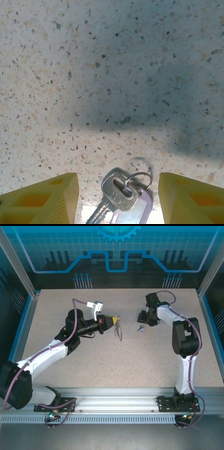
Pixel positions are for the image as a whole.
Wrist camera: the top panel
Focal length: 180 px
Q: In which direction and by how much should the end effector translate sideways to align with the pale lilac tag at (x=134, y=210)? No need to be exact.
A: 0.01 m to the right
Q: Q: in the tool frame, how should the end effector translate to align with the key at (x=115, y=192)? No need to be exact.
A: 0.00 m to the left; 0.03 m down
Q: Is the gripper going to be short of the key at (x=115, y=192) even after moving 0.04 m in the direction it points?
A: no
Q: In gripper-forward terms, how far away is the pale lilac tag at (x=134, y=210) from the tips? No need to be exact.
A: 0.01 m
